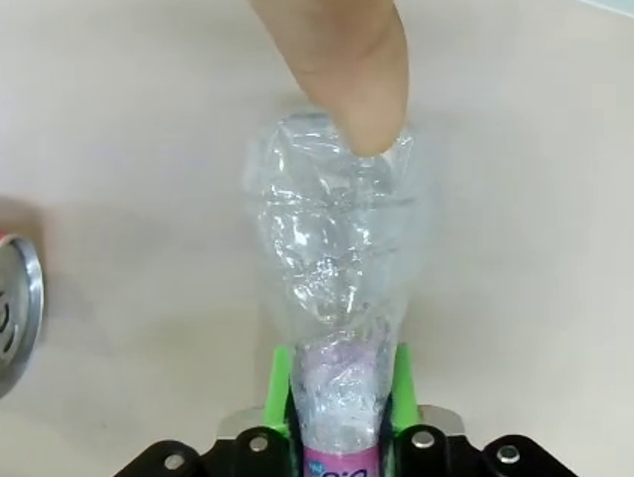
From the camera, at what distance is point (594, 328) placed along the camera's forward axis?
0.612 feet

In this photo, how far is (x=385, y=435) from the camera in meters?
0.12

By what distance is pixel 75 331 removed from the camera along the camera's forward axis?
0.18 metres

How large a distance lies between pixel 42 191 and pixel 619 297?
210mm

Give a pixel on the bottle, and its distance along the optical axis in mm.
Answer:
(334, 227), 147 mm

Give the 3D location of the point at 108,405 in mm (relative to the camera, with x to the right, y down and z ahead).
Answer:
(-76, 61, 183)

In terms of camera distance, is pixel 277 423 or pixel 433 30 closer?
pixel 277 423

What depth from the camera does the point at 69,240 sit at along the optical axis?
0.17 m

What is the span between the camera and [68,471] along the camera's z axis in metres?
0.19

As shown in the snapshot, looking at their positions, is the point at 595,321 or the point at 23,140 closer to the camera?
the point at 23,140

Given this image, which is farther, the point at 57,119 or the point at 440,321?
the point at 440,321

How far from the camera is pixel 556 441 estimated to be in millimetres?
196

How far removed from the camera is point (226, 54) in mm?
161

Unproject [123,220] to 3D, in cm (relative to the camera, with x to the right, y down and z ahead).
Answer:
(-6.3, -0.6, 17.0)

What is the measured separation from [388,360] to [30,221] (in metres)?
0.13

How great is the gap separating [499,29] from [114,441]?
199mm

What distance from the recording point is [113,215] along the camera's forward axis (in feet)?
0.56

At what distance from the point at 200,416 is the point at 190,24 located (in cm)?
13.3
